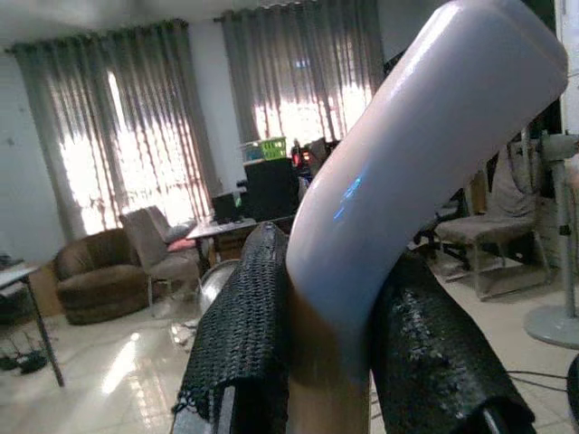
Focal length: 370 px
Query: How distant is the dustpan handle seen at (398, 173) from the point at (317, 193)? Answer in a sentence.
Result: The actual distance between the point at (317, 193) and the dustpan handle seen at (398, 173) is close to 1.7 cm.
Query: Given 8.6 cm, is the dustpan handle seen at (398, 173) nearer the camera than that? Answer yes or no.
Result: yes
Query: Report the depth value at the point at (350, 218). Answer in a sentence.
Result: From where the picture was taken, the point at (350, 218) is about 7.0 cm away.
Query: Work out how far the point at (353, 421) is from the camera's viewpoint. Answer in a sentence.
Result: The point at (353, 421) sits 8.2 cm from the camera.
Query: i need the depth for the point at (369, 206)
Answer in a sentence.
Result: The camera is separated from the point at (369, 206) by 6.8 cm.
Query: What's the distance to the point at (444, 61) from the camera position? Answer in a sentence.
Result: Measured from the camera, the point at (444, 61) is 6.5 cm away.
